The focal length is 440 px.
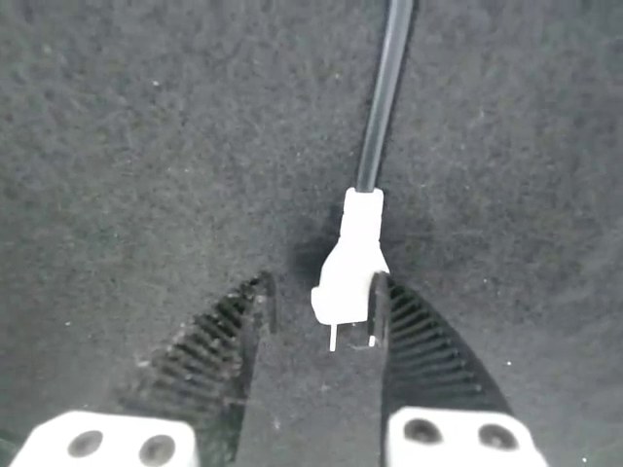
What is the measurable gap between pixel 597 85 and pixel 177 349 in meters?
0.11

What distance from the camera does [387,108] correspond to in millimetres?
101

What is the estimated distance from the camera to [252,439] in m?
0.18

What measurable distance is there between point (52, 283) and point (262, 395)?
0.267ft

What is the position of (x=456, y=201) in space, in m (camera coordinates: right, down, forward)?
(0.039, -0.006, 0.114)

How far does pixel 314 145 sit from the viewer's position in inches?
4.22

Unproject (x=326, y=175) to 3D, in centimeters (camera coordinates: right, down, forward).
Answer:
(0.5, -1.3, 11.2)

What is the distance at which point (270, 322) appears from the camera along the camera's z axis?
12.0cm

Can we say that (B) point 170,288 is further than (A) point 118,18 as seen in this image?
Yes

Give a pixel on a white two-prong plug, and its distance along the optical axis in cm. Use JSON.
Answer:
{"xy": [355, 273], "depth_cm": 12.7}

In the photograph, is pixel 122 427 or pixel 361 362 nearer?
pixel 122 427

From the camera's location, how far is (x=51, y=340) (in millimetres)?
151

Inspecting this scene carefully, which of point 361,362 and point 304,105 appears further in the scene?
point 361,362

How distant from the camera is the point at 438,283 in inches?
5.12

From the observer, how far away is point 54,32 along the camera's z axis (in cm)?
9.4

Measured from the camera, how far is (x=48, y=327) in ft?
0.48

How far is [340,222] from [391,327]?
0.03 m

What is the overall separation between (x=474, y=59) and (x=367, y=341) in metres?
0.09
